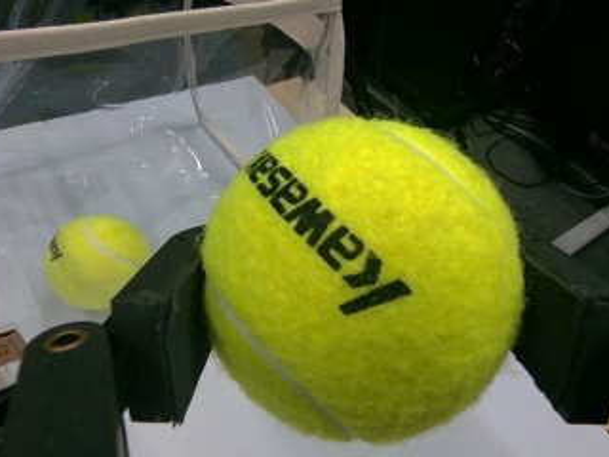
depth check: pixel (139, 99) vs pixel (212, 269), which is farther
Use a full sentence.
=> Ranking pixel (139, 99) and pixel (212, 269) by depth, the farther comes out as pixel (139, 99).
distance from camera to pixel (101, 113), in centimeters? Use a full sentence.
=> The camera sees pixel (101, 113) at a depth of 44.9 cm.
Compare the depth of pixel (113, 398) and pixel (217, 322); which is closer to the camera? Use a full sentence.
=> Of pixel (113, 398) and pixel (217, 322), the shallower in depth is pixel (113, 398).
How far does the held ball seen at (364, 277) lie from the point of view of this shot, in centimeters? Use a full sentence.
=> The held ball seen at (364, 277) is at a depth of 6.6 cm.
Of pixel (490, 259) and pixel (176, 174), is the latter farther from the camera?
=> Yes
